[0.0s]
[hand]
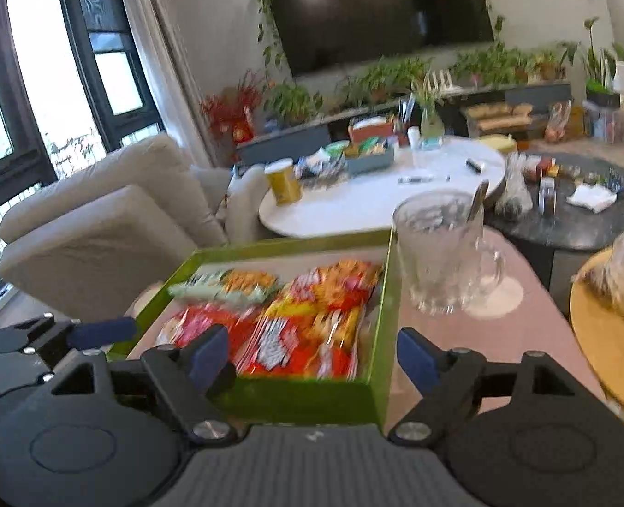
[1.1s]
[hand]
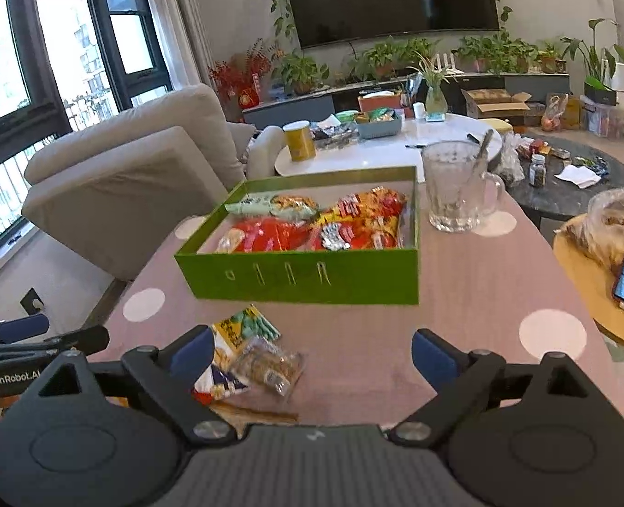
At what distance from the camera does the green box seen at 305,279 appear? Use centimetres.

In camera coordinates, the green box seen at 305,279 has a depth of 35.3 cm.

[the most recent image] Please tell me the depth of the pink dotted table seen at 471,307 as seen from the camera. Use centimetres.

The picture puts the pink dotted table seen at 471,307 at a depth of 31.3 cm.

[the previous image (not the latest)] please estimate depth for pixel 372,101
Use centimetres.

The distance from the camera to pixel 372,101 is 224.3 cm.

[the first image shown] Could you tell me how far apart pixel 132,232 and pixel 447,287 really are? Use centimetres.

As the crow flies, pixel 132,232 to pixel 447,287 is 52.4 cm.

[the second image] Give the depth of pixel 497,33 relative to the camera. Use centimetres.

Relative to the camera, pixel 497,33 sits at a depth of 200.1 cm.

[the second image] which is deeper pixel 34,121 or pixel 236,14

Looking at pixel 34,121 and pixel 236,14, the one further back is pixel 236,14.

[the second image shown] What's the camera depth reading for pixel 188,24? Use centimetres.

Along the camera's viewing axis, pixel 188,24 is 201.0 cm out.

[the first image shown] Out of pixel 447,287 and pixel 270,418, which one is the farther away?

Measured from the camera, the farther of pixel 447,287 and pixel 270,418 is pixel 447,287.

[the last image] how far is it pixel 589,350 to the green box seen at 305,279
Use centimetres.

Between pixel 589,350 and the green box seen at 305,279, the distance is 29.5 cm.

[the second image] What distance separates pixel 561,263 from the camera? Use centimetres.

The range from the camera to pixel 561,263 is 46.0 cm.

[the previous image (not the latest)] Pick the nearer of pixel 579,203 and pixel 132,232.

Of pixel 579,203 and pixel 132,232, the lower depth value goes to pixel 132,232.

